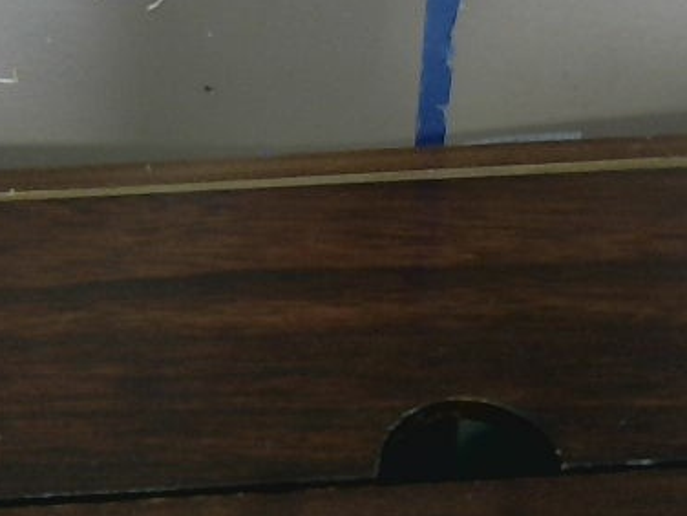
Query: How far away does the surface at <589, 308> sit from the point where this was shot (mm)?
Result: 222
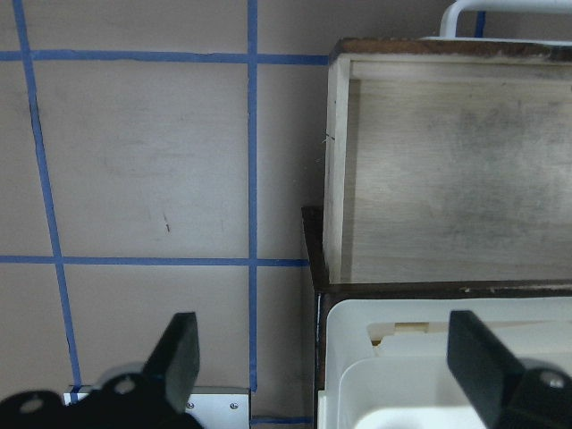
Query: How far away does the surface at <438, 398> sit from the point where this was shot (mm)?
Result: 214
